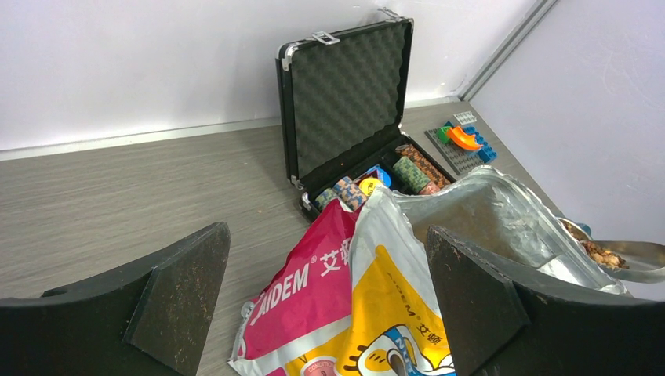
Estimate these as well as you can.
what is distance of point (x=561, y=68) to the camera 30.5 in.
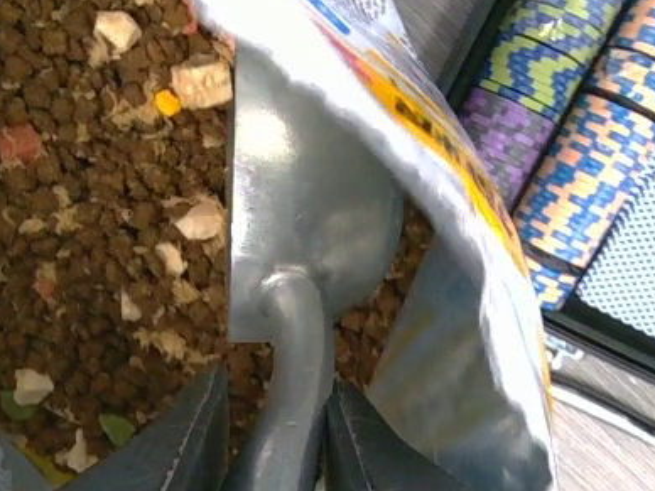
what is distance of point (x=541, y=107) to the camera 12.3 in.
